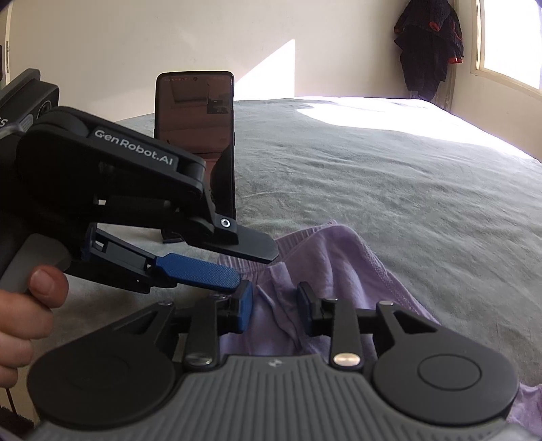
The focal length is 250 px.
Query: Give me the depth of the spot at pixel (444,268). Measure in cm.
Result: That's 19.6 cm.
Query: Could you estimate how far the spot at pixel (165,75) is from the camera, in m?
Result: About 0.192 m from the camera.
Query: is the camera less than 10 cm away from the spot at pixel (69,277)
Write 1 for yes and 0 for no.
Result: 0
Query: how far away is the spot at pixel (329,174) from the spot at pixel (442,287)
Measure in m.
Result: roughly 0.225 m
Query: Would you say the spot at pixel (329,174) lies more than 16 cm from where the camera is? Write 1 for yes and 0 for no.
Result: 1
